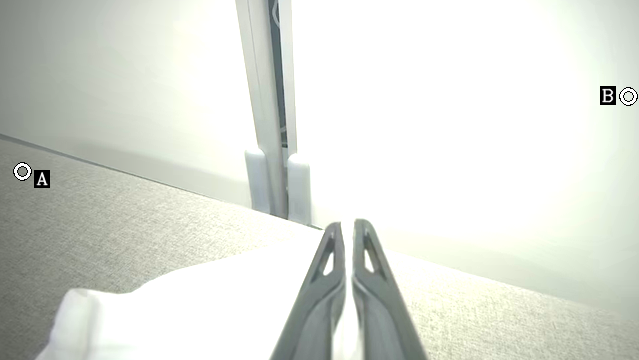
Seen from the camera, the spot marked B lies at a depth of 28.1 centimeters.
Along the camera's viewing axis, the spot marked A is 31.2 centimeters out.
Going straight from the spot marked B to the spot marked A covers 56.0 centimeters.
